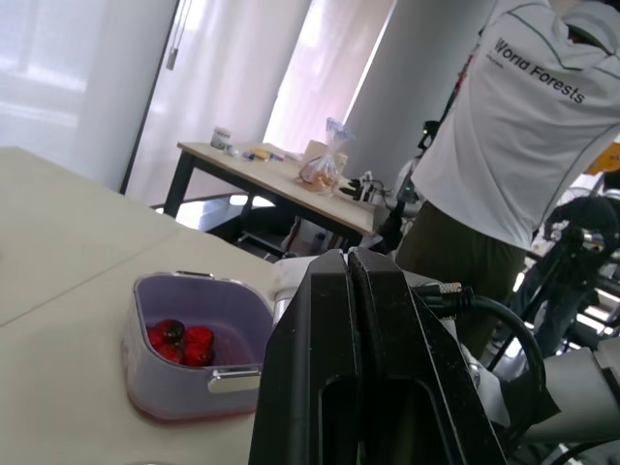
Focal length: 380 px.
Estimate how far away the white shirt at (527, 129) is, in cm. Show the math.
Physical size ≈ 48.3 cm
Edge pixels: (478, 231), (571, 41)
Size in pixels = √((571 - 478)² + (231 - 41)²) = 212 px
Distance from the camera = focal length × physical size / size in pixels = 380 × 48.3 / 212 = 86.6 cm
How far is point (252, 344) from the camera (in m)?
0.429
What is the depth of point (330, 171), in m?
1.703
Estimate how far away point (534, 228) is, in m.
0.933
